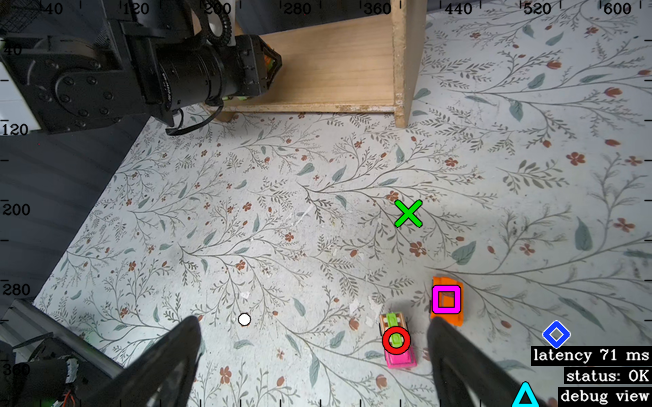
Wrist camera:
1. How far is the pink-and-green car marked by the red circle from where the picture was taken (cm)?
22.6 centimetres
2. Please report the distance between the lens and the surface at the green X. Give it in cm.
30.7 centimetres
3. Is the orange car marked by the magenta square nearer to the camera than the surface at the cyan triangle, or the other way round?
The surface at the cyan triangle
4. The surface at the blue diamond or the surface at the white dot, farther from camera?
The surface at the white dot
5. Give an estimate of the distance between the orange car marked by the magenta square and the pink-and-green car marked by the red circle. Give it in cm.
6.2 centimetres
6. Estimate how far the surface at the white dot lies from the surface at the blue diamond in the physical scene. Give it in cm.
34.3 centimetres
